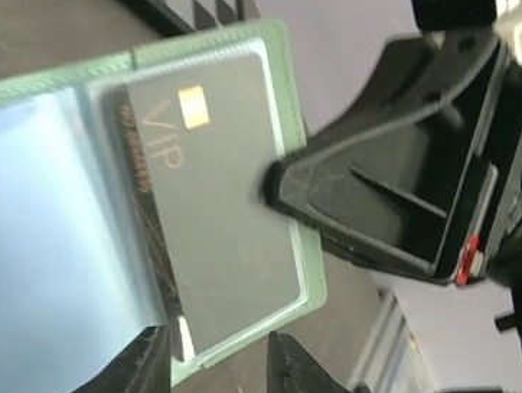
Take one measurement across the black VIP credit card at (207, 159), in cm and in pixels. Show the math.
True size ~ 8.5 cm
Endpoints: (182, 69), (253, 323)
Size in the image = sqrt((253 - 182)**2 + (323 - 69)**2) = 264 px
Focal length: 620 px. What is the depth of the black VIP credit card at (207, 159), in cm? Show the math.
Depth = focal length * true size / size in the image = 620 * 8.5 / 264 = 20.0 cm
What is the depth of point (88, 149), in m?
0.169
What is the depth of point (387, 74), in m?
0.261
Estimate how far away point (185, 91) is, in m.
0.179
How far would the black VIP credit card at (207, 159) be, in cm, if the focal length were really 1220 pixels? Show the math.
Depth = focal length * true size / size in the image = 1220 * 8.5 / 264 = 39.3 cm
